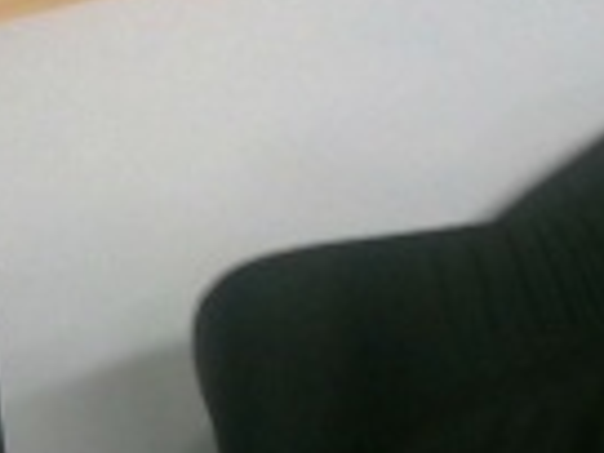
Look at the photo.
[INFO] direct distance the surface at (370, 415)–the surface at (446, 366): 1.6cm
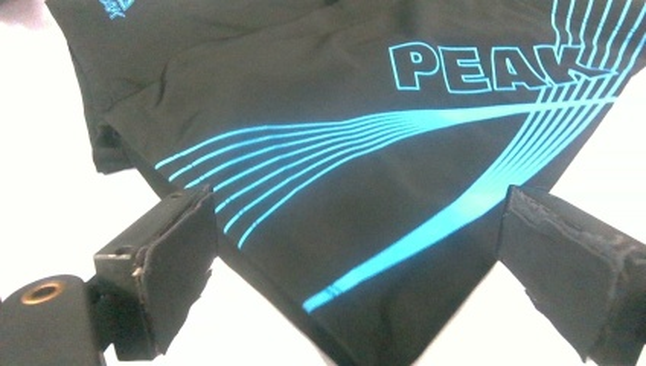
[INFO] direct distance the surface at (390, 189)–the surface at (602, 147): 12.3cm
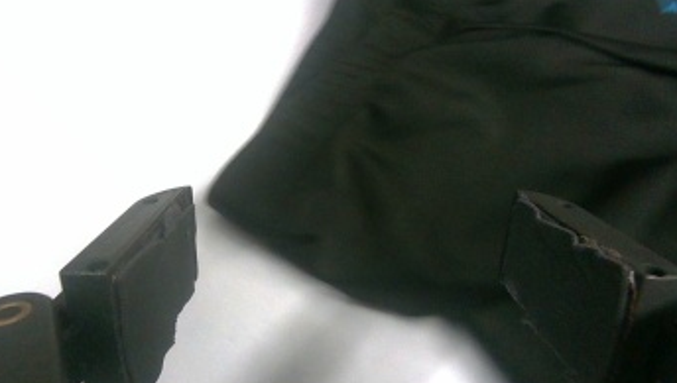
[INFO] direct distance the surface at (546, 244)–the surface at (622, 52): 19.4cm
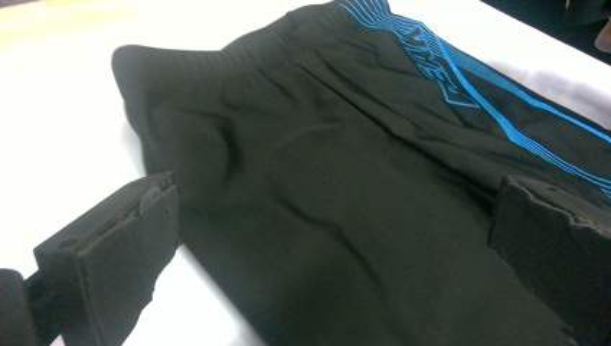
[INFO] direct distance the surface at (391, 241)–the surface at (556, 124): 23.8cm
